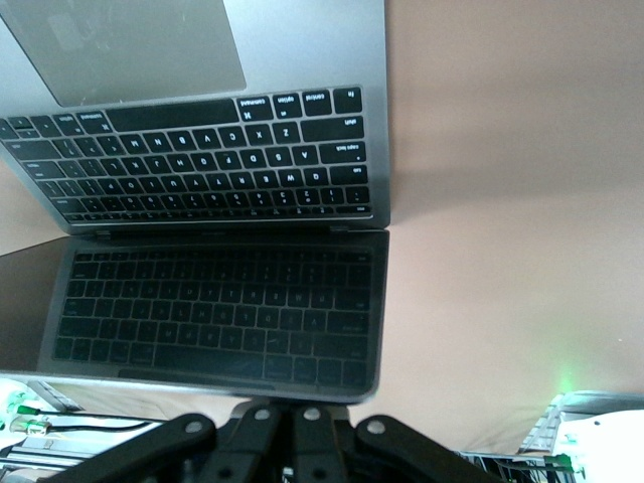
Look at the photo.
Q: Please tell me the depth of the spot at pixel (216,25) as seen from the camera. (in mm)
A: 215 millimetres
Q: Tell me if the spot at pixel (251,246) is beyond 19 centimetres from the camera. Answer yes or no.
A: Yes
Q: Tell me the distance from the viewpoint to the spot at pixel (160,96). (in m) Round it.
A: 0.25 metres
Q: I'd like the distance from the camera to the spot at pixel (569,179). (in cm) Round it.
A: 27 centimetres
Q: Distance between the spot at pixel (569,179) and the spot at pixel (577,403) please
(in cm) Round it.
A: 38 centimetres
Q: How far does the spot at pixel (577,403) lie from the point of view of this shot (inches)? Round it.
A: 20 inches
